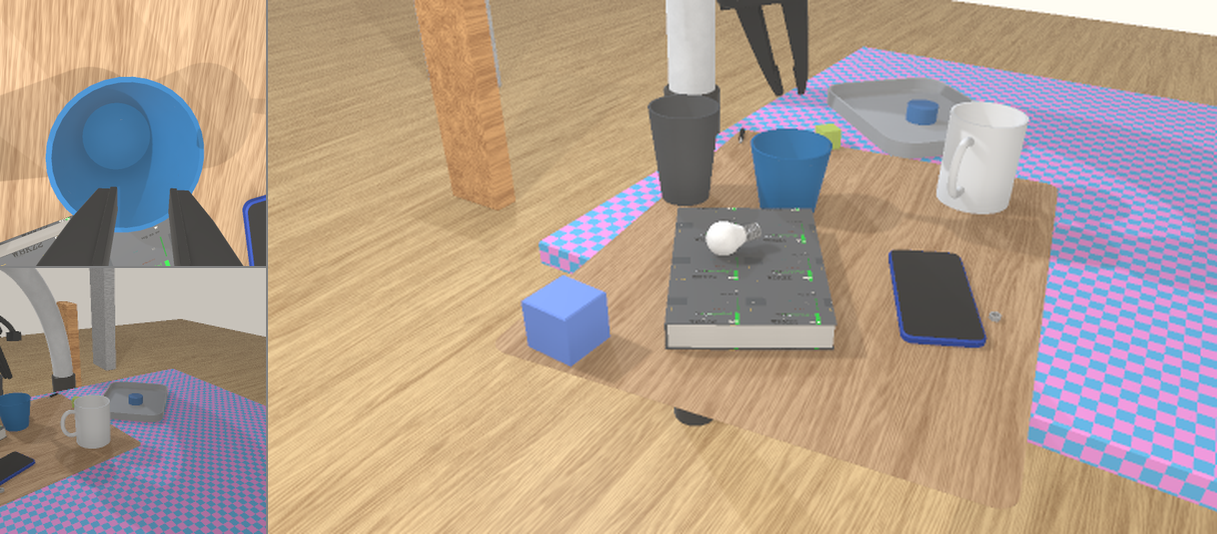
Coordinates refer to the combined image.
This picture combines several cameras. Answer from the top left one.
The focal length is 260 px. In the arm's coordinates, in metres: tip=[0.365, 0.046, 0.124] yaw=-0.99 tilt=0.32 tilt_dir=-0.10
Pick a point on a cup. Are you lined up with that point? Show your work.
Cup: pixel (125, 149)
Where the gripper would land: (113, 138)
Offset right in the image ≈ 0.011 m
Offset up in the image ≈ -0.010 m
Image right, in the arm's axes = (cos(yaw), sin(yaw)) = (cos(-0.99), sin(-0.99)) = (0.549, -0.836)
Image up, in the arm's axes = (-sin(yaw), cos(yaw)) = (0.836, 0.549)
Move = offset right · image right + offset up · image up = 0.011 · (0.549, -0.836) + (-0.010) · (0.836, 0.549) = (-0.002, -0.015) m
Target = tip + move = (0.365, 0.046) + (-0.002, -0.015) = (0.363, 0.031) m
Distance to move = √((-0.002)² + (-0.015)²) = 0.015 m
Lined up (within 0.02 m)? 0.015 < 0.02, so yes
